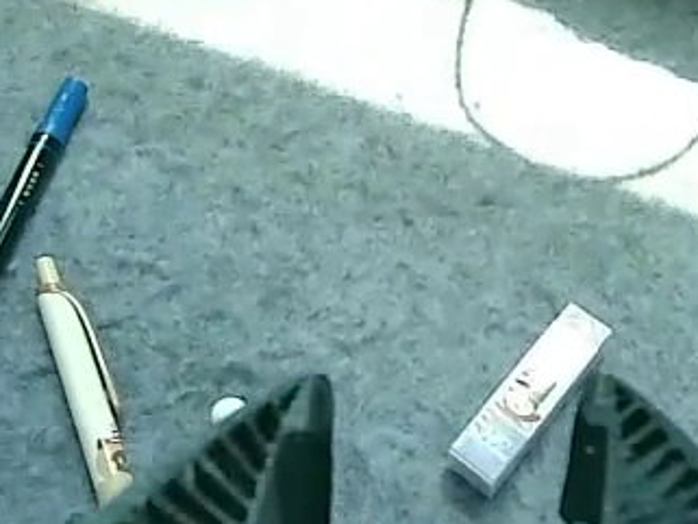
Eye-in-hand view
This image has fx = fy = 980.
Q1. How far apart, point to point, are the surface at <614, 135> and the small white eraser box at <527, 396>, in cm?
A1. About 11.1cm

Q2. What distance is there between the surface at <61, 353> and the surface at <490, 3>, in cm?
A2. About 20.1cm

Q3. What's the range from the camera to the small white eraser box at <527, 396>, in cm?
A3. About 27.8cm

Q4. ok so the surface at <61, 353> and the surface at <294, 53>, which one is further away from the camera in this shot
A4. The surface at <294, 53>

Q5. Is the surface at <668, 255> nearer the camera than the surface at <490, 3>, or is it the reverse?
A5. The surface at <668, 255>

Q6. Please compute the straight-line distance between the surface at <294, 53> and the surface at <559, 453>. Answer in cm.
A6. About 17.3cm

